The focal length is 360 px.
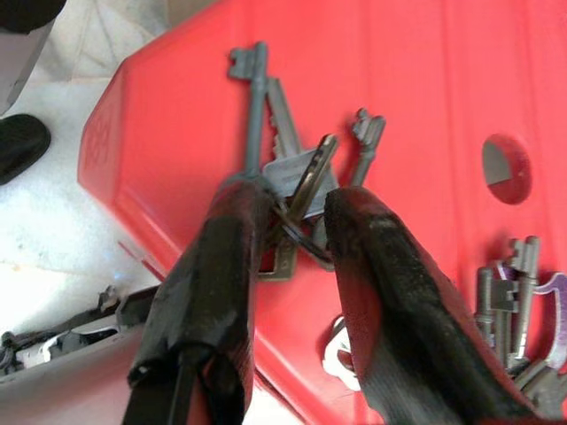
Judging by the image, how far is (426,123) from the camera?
151mm

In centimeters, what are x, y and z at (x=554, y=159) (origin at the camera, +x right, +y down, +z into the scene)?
(13.4, -2.3, 17.7)

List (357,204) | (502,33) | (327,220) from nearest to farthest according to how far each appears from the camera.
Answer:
(357,204)
(327,220)
(502,33)

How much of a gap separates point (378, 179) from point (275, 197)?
0.04 meters

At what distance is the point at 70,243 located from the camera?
0.56 meters

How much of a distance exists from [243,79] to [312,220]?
0.05 metres

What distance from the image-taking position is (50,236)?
555 millimetres

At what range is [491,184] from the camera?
16.8cm

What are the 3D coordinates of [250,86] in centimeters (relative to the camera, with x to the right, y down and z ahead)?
(-1.1, -4.0, 12.1)

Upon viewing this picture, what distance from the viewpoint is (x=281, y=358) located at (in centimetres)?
11.2

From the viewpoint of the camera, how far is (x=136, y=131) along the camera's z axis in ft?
0.36

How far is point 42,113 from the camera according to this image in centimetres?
55.9

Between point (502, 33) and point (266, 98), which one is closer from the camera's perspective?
point (266, 98)

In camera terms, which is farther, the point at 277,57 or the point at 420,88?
the point at 420,88

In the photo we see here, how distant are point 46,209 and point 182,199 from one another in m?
0.56

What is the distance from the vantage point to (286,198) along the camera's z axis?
0.12 meters

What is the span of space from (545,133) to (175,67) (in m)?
0.18

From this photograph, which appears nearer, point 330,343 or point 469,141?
point 330,343

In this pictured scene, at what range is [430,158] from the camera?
0.485ft

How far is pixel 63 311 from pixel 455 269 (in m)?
0.58

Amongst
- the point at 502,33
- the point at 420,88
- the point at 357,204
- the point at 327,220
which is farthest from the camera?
the point at 502,33

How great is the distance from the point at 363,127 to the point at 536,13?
141 mm

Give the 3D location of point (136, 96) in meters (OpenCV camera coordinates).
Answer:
(-0.045, -0.034, 0.112)
